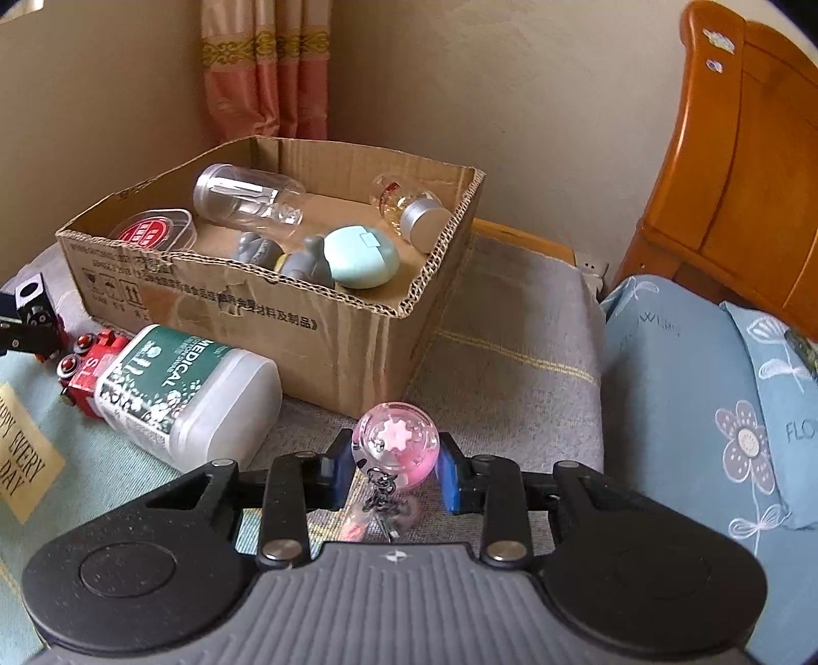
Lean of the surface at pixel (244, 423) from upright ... 7 deg
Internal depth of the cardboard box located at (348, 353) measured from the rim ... 0.067m
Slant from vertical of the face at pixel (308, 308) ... 2 deg
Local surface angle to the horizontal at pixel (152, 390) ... 1 deg
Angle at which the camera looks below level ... 41 deg
